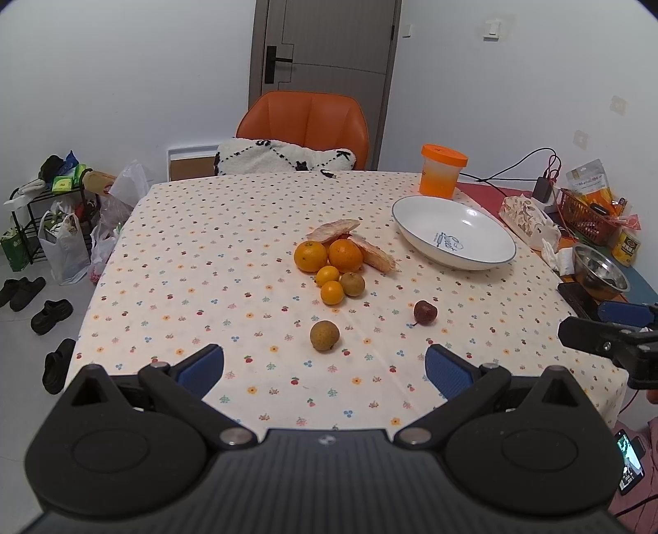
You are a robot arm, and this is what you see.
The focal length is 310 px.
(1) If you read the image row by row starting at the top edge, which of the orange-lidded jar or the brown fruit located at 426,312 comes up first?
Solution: the orange-lidded jar
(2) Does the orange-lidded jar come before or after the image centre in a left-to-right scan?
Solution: after
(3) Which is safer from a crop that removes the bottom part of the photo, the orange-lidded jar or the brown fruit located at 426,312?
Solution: the orange-lidded jar
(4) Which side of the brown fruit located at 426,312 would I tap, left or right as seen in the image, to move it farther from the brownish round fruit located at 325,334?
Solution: left
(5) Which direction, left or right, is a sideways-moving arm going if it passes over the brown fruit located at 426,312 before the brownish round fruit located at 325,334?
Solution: left
